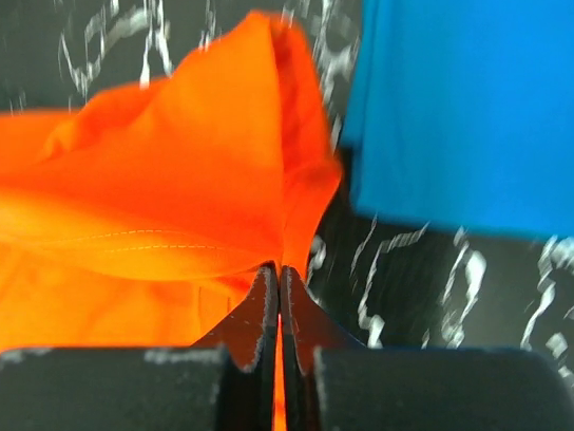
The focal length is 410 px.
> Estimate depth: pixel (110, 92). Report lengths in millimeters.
279 mm
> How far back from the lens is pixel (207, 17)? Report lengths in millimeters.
279 mm
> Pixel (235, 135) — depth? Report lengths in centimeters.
24.3 cm
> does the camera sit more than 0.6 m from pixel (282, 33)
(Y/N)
N
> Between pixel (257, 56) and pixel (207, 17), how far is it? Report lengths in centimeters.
6.1 cm
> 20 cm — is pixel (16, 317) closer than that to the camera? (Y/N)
N
